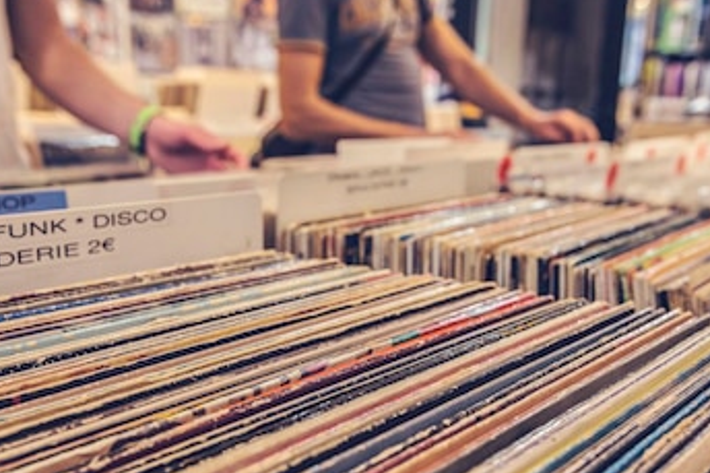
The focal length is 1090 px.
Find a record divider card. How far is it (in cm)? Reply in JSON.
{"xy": [366, 188], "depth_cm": 161.8}
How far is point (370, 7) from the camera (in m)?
2.40
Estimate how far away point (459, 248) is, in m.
1.42
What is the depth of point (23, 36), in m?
1.96
